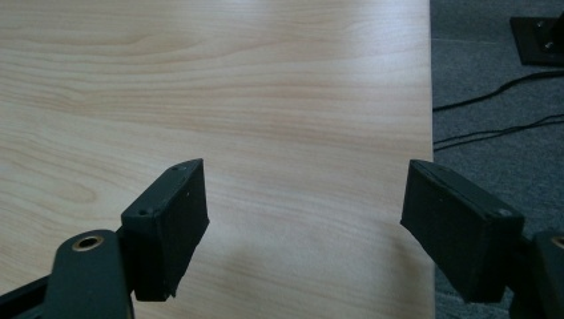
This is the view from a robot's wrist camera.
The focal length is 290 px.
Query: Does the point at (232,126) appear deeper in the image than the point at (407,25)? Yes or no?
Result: No.
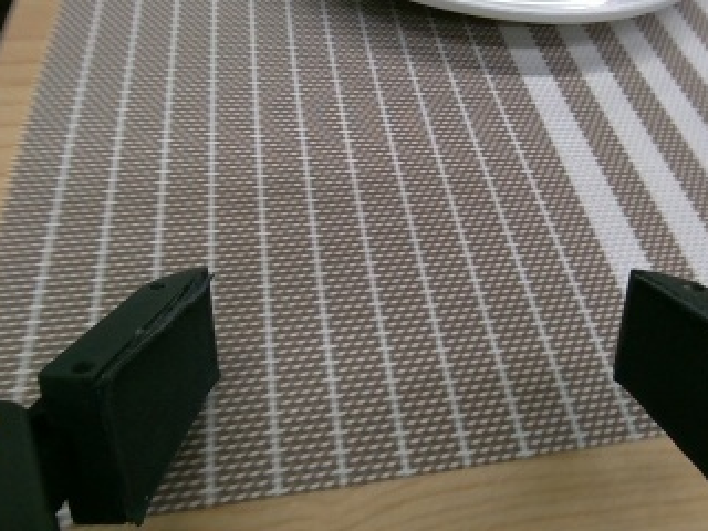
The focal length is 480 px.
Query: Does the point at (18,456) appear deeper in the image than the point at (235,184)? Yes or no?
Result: No.
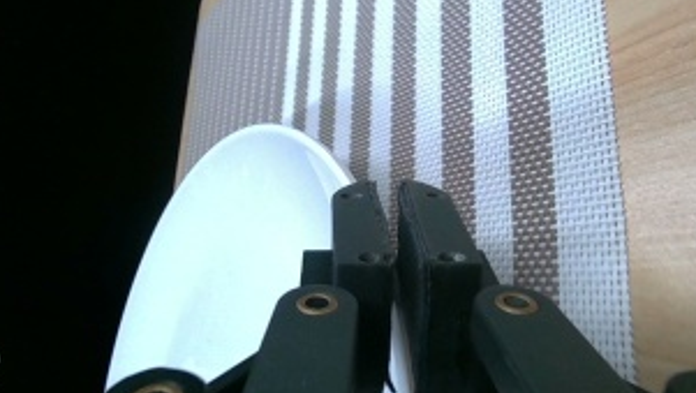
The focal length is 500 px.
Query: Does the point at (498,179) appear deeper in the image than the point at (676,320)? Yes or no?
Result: Yes.
